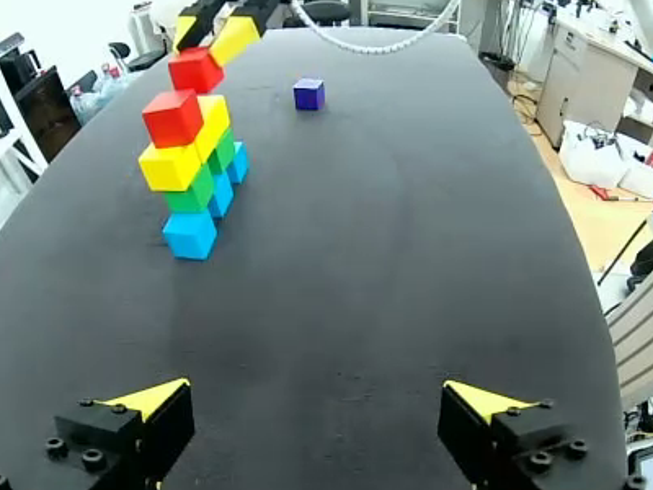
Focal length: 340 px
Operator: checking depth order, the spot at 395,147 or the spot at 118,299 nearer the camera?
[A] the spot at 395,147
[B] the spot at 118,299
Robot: B
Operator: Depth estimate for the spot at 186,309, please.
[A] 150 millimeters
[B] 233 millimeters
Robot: B
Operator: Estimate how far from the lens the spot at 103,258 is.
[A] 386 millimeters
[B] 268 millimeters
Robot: B
